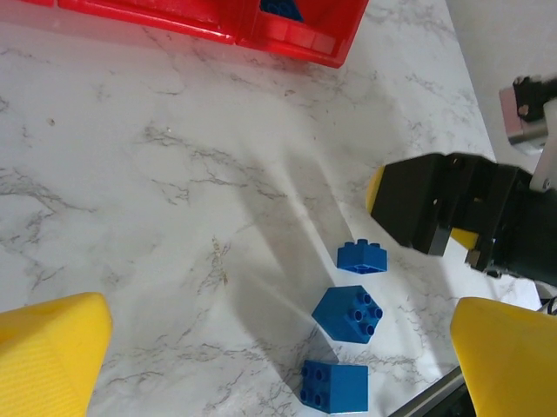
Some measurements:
The blue brick seen at (362,258) is how far from the camera?
[A] 153 millimetres [B] 546 millimetres [C] 81 millimetres [D] 288 millimetres
Answer: D
I need to center on the blue brick seen at (362,258). Shift left or right?
[A] left [B] right
Answer: B
Which direction and how far sideways to align the fingertips with the blue lego seen at (333,387)?
[A] right 37 millimetres [B] left 37 millimetres
Answer: A
How much farther forward along the gripper's axis is the blue lego seen at (333,387) than the fingertips?
[A] 77 millimetres [B] 38 millimetres [C] 109 millimetres [D] 54 millimetres
Answer: A
Should the arm shift up or down, in the image from its camera, to be aimed at the blue lego seen at (333,387)?
[A] up [B] down
Answer: B
